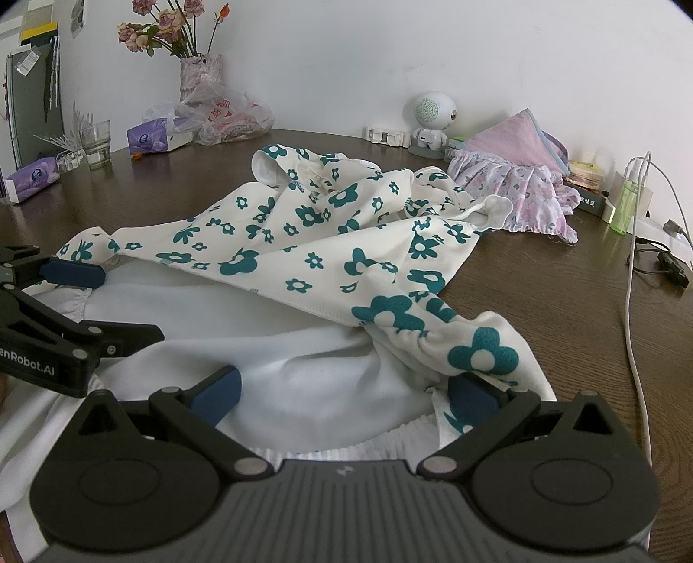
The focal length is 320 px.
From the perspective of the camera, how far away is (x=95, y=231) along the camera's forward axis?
0.169 meters

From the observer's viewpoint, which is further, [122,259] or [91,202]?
[91,202]

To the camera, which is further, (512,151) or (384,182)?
(512,151)

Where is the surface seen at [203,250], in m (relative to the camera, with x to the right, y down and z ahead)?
(-0.116, -0.033, 0.219)

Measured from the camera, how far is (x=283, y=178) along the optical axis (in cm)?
30.6

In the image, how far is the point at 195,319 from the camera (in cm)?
15.0

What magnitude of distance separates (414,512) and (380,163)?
0.487 m

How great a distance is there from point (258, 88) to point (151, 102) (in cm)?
46.1

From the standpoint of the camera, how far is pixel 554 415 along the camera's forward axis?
6.9 cm

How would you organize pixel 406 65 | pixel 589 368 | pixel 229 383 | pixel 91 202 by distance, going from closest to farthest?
pixel 229 383
pixel 589 368
pixel 91 202
pixel 406 65

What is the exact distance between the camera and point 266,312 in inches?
6.41

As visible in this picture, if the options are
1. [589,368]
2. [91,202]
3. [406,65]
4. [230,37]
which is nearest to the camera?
[589,368]

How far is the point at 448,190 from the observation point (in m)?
0.307

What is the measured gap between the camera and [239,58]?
0.622 metres

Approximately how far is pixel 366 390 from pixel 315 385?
0.021m

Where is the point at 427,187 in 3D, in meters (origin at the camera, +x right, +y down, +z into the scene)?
(0.076, -0.114, 0.318)

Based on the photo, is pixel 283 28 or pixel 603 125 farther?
pixel 283 28

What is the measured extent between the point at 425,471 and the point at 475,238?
0.241m

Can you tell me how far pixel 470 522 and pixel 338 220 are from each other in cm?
22.8

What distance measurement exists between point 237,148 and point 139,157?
9.19 inches

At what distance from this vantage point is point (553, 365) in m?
0.159

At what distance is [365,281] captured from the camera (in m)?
0.163

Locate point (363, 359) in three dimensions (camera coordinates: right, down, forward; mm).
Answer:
(3, 28, 137)
